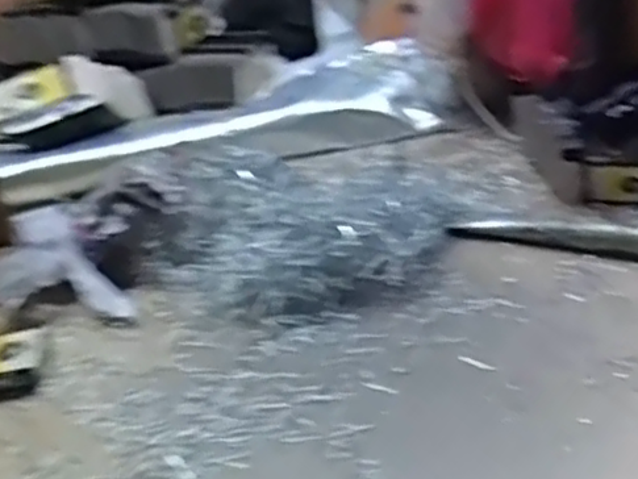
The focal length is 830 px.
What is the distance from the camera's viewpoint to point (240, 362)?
66.6 centimetres

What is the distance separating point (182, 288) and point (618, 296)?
375mm

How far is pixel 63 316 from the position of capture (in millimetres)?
763

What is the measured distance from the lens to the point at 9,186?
34.99 inches

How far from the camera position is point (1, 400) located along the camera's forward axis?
2.200ft

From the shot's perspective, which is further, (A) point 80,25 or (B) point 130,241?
(A) point 80,25

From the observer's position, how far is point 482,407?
1.951 feet

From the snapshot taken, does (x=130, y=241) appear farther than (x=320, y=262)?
Yes

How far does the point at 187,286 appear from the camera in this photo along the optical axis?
0.74 meters

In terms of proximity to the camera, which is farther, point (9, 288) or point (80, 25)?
point (80, 25)

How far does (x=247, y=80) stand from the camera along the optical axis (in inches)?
41.13

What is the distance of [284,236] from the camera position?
71.3 centimetres

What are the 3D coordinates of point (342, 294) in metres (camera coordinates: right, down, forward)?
(0.020, 0.045, 0.689)

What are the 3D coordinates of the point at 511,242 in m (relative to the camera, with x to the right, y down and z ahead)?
(0.174, 0.003, 0.740)

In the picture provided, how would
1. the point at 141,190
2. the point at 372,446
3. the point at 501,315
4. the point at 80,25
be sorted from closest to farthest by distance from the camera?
the point at 372,446, the point at 501,315, the point at 141,190, the point at 80,25

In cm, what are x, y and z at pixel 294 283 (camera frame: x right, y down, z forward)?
(-2.0, 3.7, 69.7)

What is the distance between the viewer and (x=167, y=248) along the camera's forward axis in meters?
0.77

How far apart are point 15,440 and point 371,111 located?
1.651 feet

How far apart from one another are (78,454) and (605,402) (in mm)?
382

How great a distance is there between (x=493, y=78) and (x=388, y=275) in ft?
1.18

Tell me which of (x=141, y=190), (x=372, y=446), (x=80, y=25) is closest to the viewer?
(x=372, y=446)

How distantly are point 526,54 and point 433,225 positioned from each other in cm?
22.3

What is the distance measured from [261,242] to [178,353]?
4.61 inches
